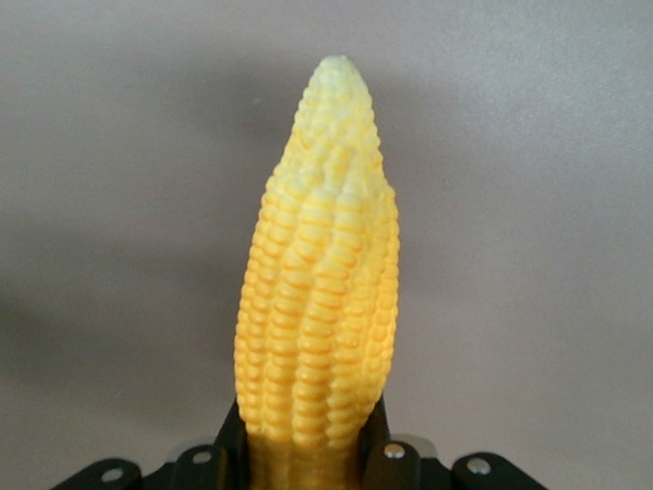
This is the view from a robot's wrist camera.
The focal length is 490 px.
Q: Pixel (263,307) is how far from the camera, in cm? A rough figure will do. Answer in JSON.
A: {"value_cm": 13}
Q: What depth does the camera see the corn near (321,271) at, in cm? A rough figure will do. Answer in JSON.
A: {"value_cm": 13}
Q: how far away is pixel (558,397) from pixel (290,75)
In cm, please. A rough figure will do. Answer in JSON.
A: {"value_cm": 25}
Q: Which one is closer up, pixel (387,369) or pixel (113,85)? Answer in JSON.
A: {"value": "pixel (387,369)"}
